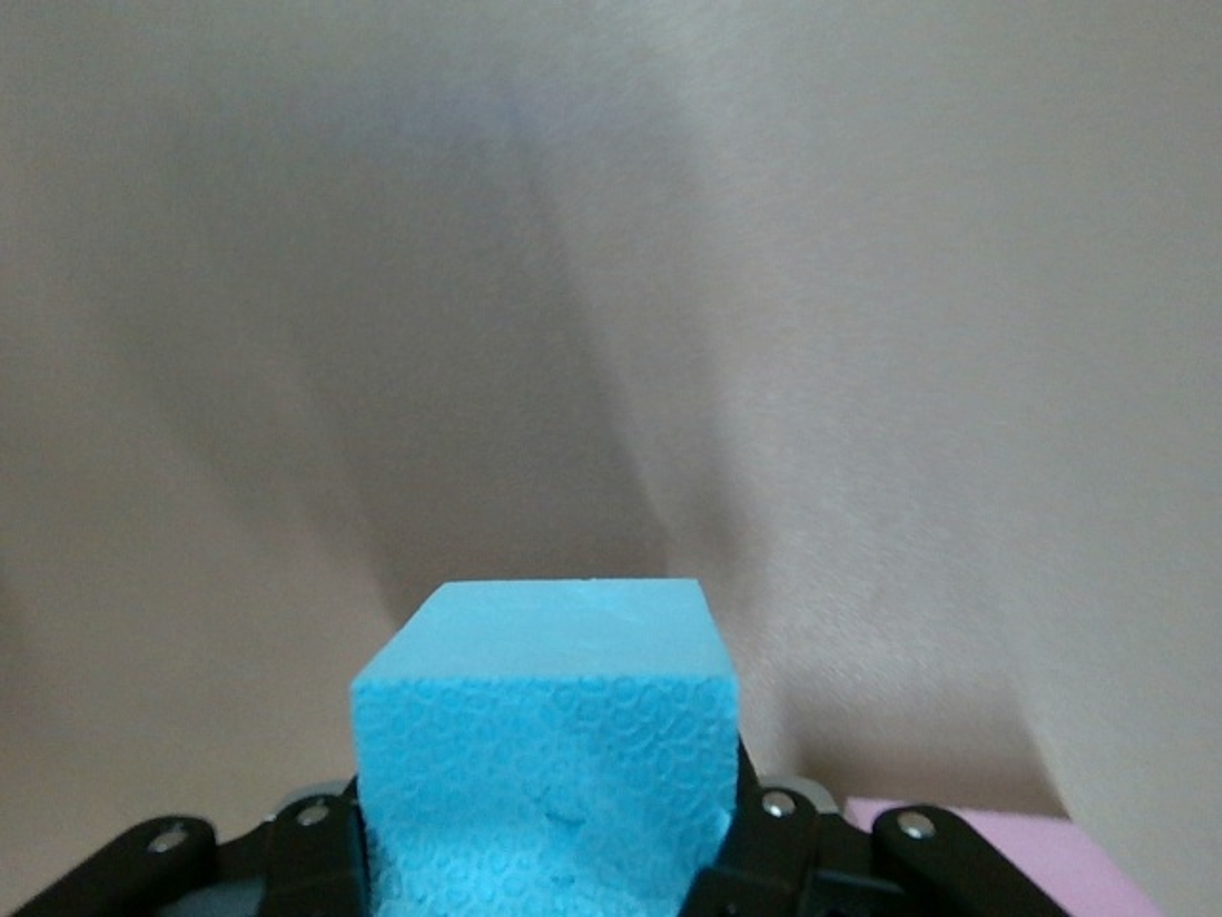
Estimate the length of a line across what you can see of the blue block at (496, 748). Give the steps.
True span ~ 5.8 cm
Opposite edges: (356, 748), (736, 748)
Span in pixels = 736 - 356 = 380 px
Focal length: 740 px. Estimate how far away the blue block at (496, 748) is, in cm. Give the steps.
Distance = focal length * true span / span in pixels = 740 * 5.8 / 380 = 11.3 cm
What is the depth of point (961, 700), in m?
0.19
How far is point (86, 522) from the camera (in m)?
0.20
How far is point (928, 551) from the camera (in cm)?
18.7
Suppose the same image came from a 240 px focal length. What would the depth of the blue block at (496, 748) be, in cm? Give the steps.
Distance = focal length * true span / span in pixels = 240 * 5.8 / 380 = 3.7 cm
